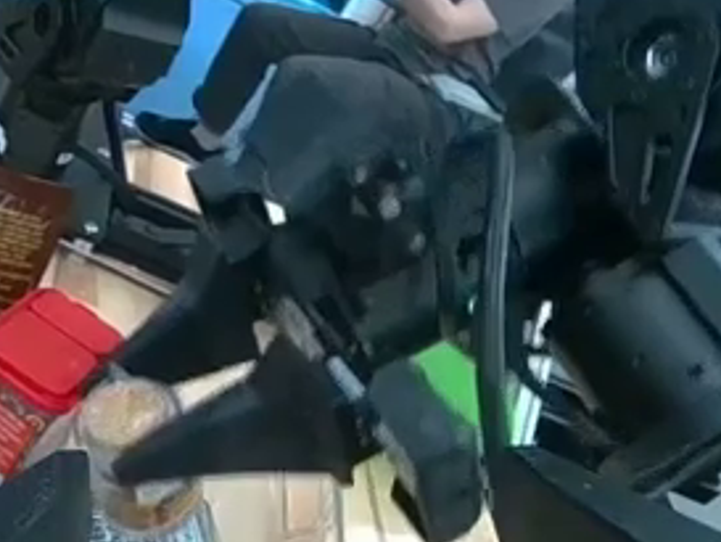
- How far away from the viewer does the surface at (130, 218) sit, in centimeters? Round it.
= 58
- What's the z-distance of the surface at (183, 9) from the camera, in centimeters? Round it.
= 48
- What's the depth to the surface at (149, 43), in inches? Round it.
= 19
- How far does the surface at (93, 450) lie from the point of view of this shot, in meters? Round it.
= 0.29
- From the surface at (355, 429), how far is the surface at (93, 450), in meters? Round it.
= 0.09
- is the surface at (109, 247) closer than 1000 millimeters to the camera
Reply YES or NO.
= YES.
